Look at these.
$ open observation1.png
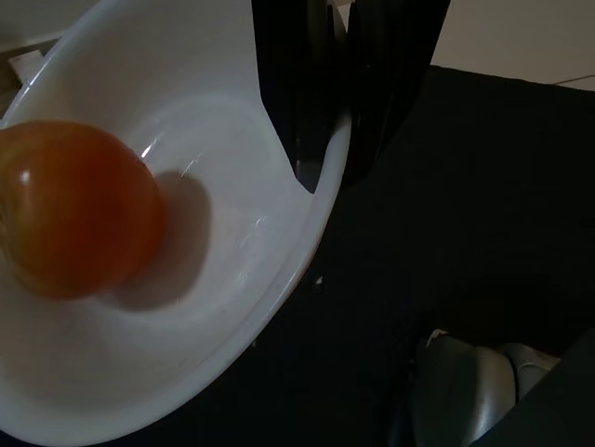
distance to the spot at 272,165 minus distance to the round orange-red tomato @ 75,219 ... 0.8 inches
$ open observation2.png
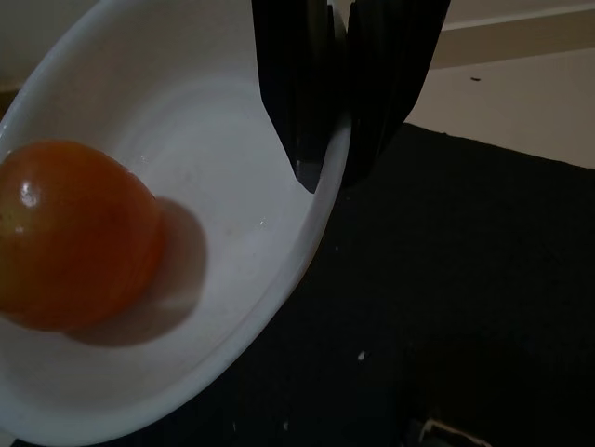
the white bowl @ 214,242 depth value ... 5.4 inches
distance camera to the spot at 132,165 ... 6.6 inches
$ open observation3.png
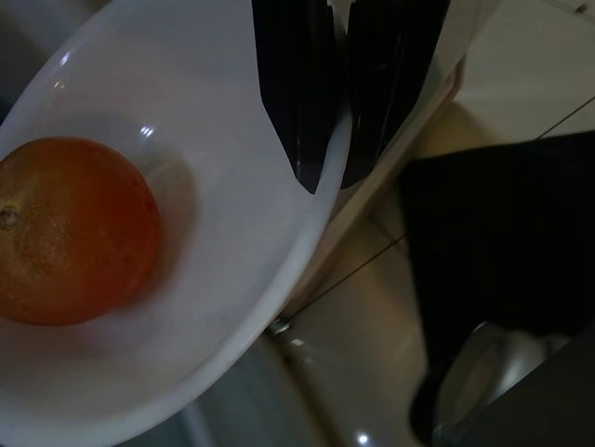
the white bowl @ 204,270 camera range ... 5.1 inches
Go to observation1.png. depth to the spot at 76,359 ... 5.0 inches
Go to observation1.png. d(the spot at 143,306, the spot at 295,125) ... 3.9 inches
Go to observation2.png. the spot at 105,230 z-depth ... 4.6 inches
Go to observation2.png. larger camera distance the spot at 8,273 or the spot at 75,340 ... The spot at 75,340
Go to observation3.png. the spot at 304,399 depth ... 32.7 inches
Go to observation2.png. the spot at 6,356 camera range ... 4.7 inches
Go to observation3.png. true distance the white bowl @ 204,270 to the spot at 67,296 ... 1.7 inches
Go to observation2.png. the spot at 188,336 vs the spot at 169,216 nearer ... The spot at 188,336
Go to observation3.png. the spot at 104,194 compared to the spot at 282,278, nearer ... The spot at 282,278
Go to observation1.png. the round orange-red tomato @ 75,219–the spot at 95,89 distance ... 3.3 inches
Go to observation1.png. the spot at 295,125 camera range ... 2.9 inches
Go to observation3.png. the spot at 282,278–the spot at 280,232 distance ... 1.3 inches
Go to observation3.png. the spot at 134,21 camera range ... 5.9 inches
